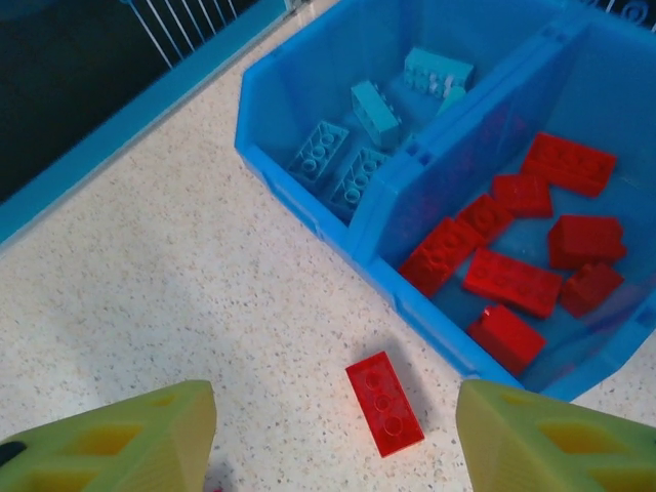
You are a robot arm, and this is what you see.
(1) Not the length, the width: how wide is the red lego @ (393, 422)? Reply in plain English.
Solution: About 1.2 inches, judging by the image.
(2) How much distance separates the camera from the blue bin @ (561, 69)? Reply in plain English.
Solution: Around 11.3 inches.
